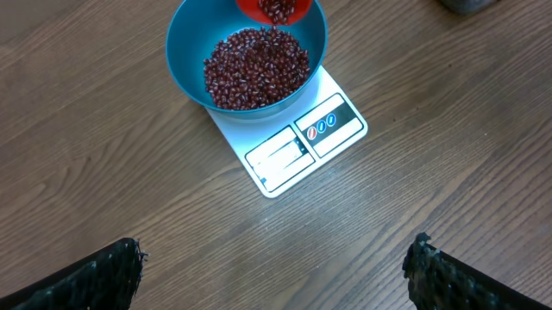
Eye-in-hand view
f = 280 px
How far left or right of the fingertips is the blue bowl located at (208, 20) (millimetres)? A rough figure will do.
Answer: 83 mm to the left.
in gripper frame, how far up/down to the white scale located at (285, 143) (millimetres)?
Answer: 65 mm down.
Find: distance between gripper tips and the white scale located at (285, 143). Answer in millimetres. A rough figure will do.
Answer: About 252 mm.
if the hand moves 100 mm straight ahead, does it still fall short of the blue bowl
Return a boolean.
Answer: True
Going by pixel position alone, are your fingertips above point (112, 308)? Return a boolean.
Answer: True.
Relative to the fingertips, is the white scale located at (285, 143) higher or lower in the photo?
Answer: Higher.
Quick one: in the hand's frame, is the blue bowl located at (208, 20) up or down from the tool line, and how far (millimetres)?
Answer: 71 mm up.
